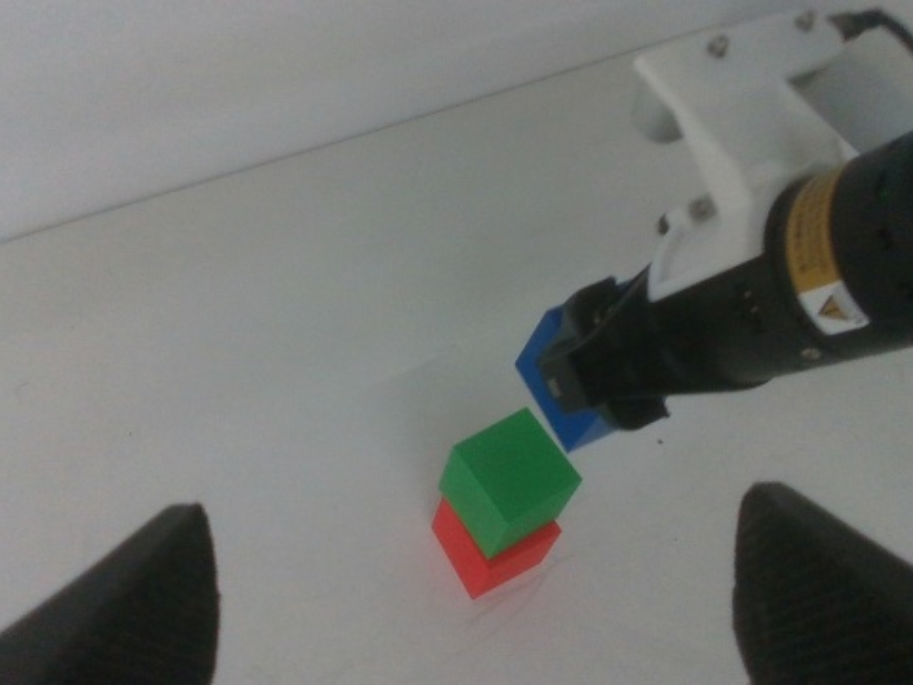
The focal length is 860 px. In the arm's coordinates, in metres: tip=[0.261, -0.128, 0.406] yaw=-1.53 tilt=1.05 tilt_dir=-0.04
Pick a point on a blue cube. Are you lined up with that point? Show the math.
Blue cube: at (543, 358)
Spot straight below the gripper: below the image
Error right in the image ~ 0.054 m
Error up in the image ~ 0.161 m
Image right, in the arm's axes = (cos(yaw), sin(yaw)) = (cos(-1.53), sin(-1.53)) = (0.041, -0.999)
Image up, in the arm's axes = (-sin(yaw), cos(yaw)) = (0.999, 0.041)
Move = error right * image right + error up * image up = 0.054 * (0.041, -0.999) + 0.161 * (0.999, 0.041) = (0.163, -0.047) m
Target = tip + move = (0.261, -0.128) + (0.163, -0.047) = (0.424, -0.175) m
Length of the move = sqrt(0.163**2 + (-0.047)**2) = 0.170 m
Lined up (within 0.02 m)? 0.170 >= 0.02, so no
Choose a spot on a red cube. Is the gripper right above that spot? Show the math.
Red cube: at (476, 566)
Spot straight below the gripper: below the image
Error right in the image ~ 0.050 m
Error up in the image ~ 0.148 m
Image right, in the arm's axes = (cos(yaw), sin(yaw)) = (cos(-1.53), sin(-1.53)) = (0.041, -0.999)
Image up, in the arm's axes = (-sin(yaw), cos(yaw)) = (0.999, 0.041)
Move = error right * image right + error up * image up = 0.050 * (0.041, -0.999) + 0.148 * (0.999, 0.041) = (0.150, -0.044) m
Target = tip + move = (0.261, -0.128) + (0.150, -0.044) = (0.411, -0.172) m
Length of the move = sqrt(0.150**2 + (-0.044)**2) = 0.156 m
Lined up (within 0.02 m)? 0.156 >= 0.02, so no
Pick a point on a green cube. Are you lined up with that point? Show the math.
Green cube: at (510, 480)
Spot straight below the gripper: below the image
Error right in the image ~ 0.056 m
Error up in the image ~ 0.157 m
Image right, in the arm's axes = (cos(yaw), sin(yaw)) = (cos(-1.53), sin(-1.53)) = (0.041, -0.999)
Image up, in the arm's axes = (-sin(yaw), cos(yaw)) = (0.999, 0.041)
Move = error right * image right + error up * image up = 0.056 * (0.041, -0.999) + 0.157 * (0.999, 0.041) = (0.159, -0.050) m
Target = tip + move = (0.261, -0.128) + (0.159, -0.050) = (0.420, -0.178) m
Length of the move = sqrt(0.159**2 + (-0.050)**2) = 0.167 m
Lined up (within 0.02 m)? 0.167 >= 0.02, so no
